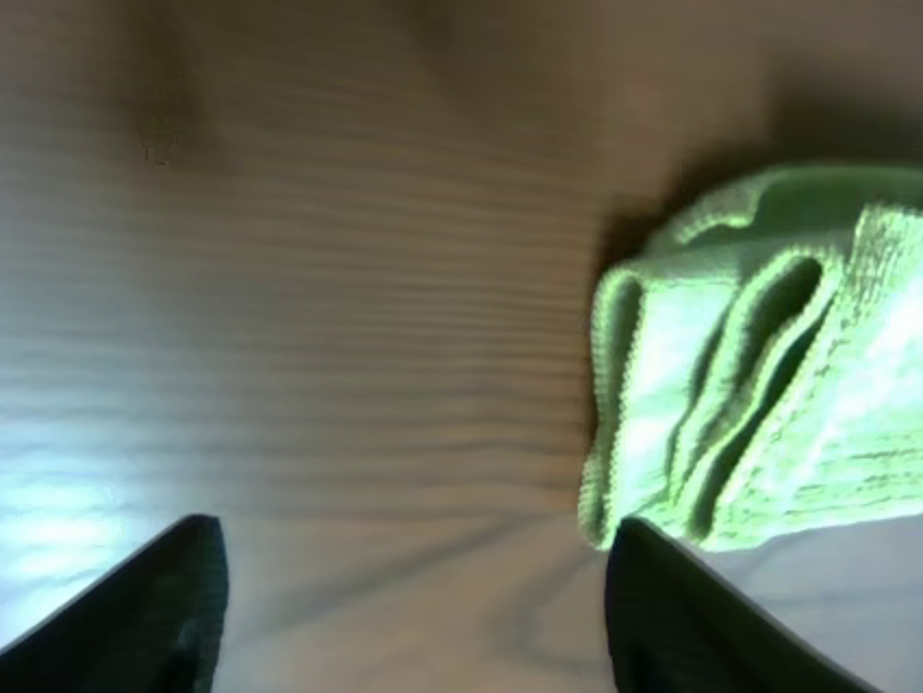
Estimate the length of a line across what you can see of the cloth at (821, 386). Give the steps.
True span ≈ 11.4 cm
Endpoints: (814, 527), (832, 169)
Apparent span = √((832 - 814)² + (527 - 169)²) = 358 px
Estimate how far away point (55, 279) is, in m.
0.14
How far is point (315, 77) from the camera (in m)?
0.15
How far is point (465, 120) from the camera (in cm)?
17.1
